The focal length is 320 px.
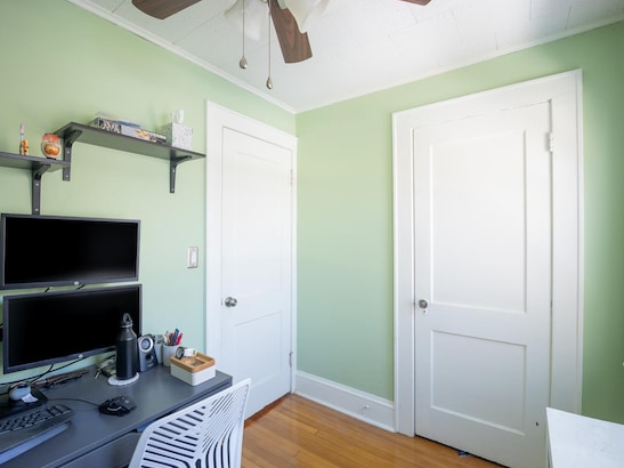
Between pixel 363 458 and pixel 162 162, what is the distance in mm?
2128

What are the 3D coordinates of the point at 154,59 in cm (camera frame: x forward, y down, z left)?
(174, -97, 88)

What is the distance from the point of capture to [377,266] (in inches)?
91.9

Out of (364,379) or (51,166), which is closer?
(51,166)

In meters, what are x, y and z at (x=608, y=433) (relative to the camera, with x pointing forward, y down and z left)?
(1.23, 0.75, -1.11)

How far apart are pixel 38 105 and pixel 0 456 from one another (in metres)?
1.31

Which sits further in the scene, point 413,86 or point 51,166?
point 413,86

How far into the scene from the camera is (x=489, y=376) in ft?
6.39

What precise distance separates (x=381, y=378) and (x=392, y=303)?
566 millimetres

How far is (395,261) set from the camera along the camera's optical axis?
222 centimetres

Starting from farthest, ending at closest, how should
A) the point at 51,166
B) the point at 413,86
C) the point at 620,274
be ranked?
the point at 413,86
the point at 620,274
the point at 51,166

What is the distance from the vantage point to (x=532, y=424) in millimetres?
1818

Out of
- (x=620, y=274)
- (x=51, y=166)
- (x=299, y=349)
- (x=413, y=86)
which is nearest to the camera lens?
(x=51, y=166)

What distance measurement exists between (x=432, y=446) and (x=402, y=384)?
15.5 inches

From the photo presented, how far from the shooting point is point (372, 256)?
7.73 ft

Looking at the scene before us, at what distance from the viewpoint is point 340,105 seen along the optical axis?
8.22 ft

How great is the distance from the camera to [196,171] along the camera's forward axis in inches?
77.0

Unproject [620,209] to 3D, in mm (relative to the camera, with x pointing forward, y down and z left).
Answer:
(1614, -120, -1510)

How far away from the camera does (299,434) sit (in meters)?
2.17

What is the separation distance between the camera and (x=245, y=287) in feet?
7.49

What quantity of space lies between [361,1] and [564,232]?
1.56 m

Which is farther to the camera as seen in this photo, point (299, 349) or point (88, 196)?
point (299, 349)

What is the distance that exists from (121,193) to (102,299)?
0.55 m
